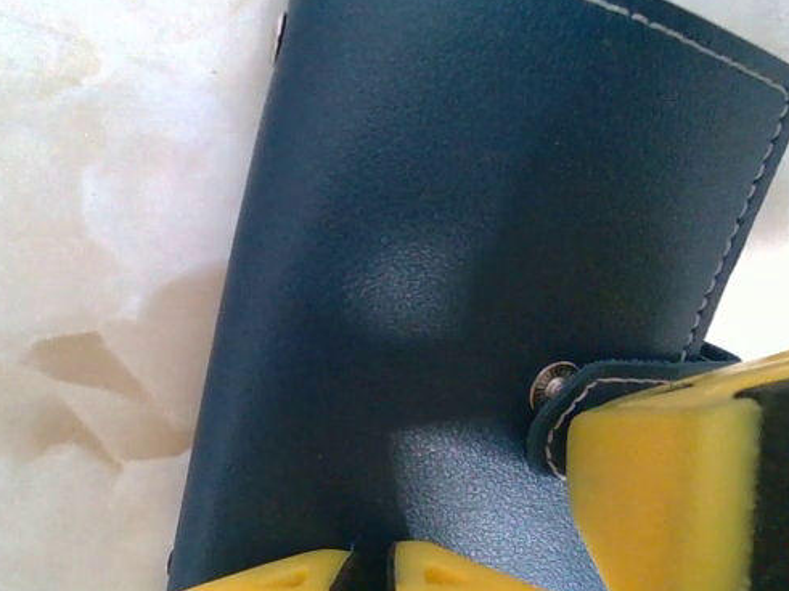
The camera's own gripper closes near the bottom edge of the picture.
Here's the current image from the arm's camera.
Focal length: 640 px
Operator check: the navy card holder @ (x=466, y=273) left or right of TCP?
right
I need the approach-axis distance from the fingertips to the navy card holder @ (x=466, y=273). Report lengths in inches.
0.4
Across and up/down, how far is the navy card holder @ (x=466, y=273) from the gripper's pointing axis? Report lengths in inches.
0.5 right / 1.7 up
